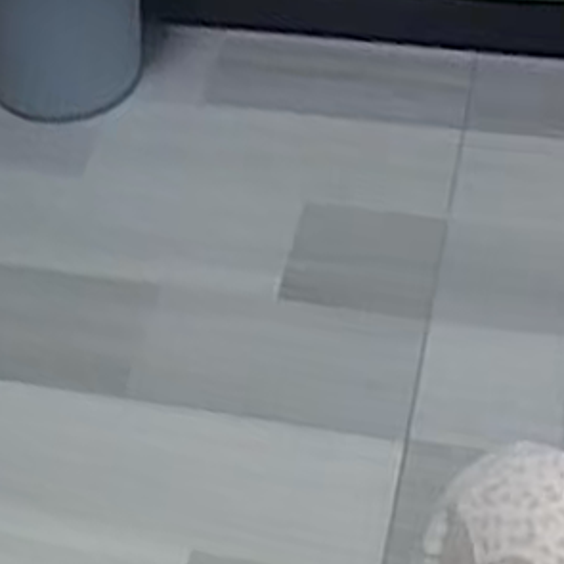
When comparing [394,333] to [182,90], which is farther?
[182,90]

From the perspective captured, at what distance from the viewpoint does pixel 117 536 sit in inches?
43.39

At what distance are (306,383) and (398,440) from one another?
0.366 feet

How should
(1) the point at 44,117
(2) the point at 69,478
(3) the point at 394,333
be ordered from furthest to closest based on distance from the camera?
(1) the point at 44,117
(3) the point at 394,333
(2) the point at 69,478

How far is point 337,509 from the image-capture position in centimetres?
111.1

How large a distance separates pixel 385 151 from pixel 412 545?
1.720 feet

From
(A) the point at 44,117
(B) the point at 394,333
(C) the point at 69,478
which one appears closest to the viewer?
(C) the point at 69,478

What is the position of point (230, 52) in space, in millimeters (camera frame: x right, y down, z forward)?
(-64, -274, 1584)

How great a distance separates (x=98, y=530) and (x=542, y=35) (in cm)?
90.4

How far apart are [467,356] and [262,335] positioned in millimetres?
199

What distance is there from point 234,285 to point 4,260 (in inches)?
9.38

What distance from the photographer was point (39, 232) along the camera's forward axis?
4.412 feet

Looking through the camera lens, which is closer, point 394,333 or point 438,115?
point 394,333

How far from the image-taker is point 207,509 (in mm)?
1117

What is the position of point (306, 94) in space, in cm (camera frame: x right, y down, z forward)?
(2.7, -21.4, 152.1)

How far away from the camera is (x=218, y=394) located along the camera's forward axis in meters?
1.23

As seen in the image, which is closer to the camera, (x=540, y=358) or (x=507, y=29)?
(x=540, y=358)

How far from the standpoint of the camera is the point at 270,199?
4.520 ft

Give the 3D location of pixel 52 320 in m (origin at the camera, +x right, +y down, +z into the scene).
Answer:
(-0.229, 0.038, 1.276)

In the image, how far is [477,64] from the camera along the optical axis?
157.4 centimetres

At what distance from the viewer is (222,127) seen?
1490 millimetres

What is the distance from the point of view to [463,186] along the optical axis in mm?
1435

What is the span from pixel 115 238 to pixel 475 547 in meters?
0.86
